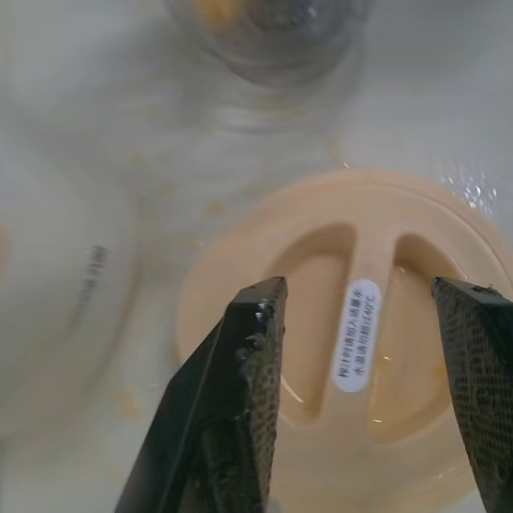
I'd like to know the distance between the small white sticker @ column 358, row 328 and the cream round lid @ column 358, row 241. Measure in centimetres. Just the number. 3.1
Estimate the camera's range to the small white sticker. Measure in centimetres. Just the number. 13.7
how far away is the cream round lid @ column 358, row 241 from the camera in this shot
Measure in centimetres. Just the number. 14.8
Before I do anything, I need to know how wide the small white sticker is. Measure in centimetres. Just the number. 1.2
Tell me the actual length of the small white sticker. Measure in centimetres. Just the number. 3.7
